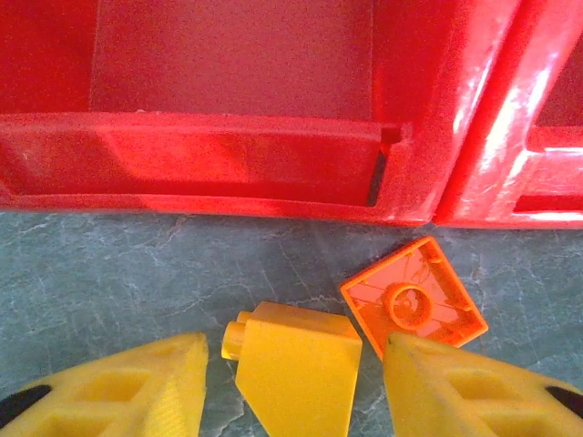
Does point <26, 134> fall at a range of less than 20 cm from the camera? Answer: yep
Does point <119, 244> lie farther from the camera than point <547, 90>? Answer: yep
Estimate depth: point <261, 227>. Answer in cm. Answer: 12 cm
